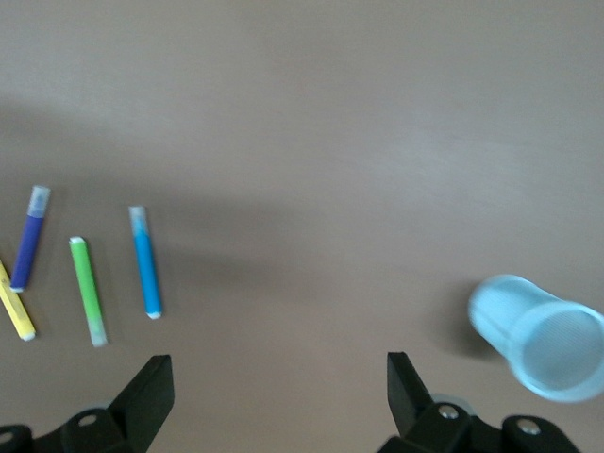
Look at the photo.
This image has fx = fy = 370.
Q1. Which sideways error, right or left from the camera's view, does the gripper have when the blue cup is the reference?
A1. left

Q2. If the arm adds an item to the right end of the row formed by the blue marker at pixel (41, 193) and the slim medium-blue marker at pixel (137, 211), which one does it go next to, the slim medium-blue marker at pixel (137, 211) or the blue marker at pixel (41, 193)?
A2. the slim medium-blue marker

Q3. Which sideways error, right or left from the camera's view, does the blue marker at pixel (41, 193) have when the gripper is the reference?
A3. left

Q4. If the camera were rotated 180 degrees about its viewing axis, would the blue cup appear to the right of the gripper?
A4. no

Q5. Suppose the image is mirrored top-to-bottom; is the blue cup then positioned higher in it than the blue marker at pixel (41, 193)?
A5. yes

